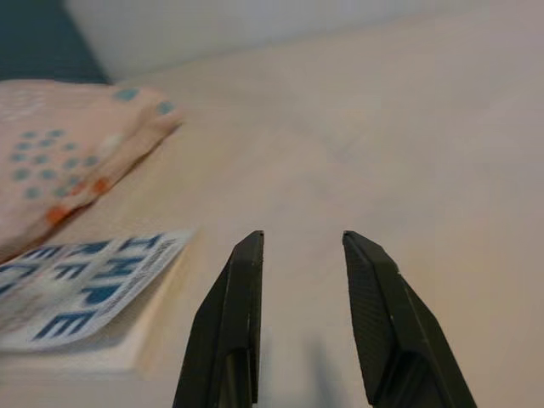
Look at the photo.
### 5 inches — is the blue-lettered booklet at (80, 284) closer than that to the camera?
nope

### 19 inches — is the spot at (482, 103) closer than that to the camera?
yep

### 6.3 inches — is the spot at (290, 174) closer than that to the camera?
nope

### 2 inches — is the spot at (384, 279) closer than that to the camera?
nope

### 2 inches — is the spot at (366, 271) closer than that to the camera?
nope

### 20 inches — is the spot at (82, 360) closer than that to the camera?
yep

